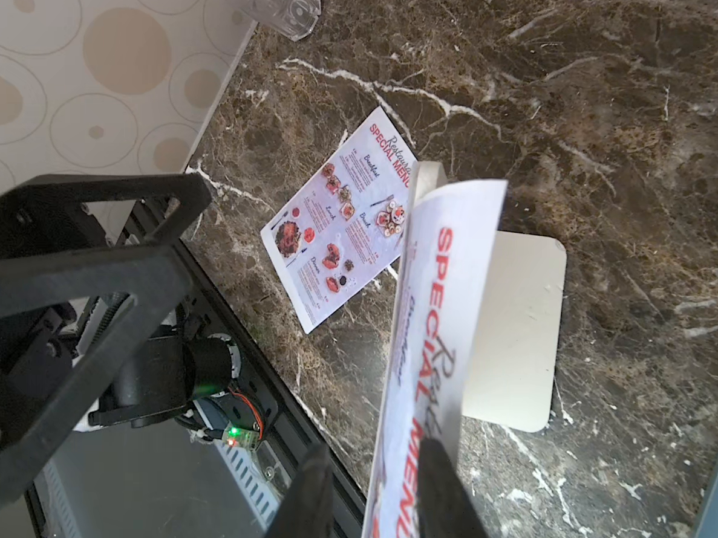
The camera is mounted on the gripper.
What's the along-axis gap between the gripper tips and the whitish menu holder seen at (518, 329) (meters)?
0.201
L/R offset to the whitish menu holder seen at (518, 329) from the tips (meters)? Positive means right.
0.116
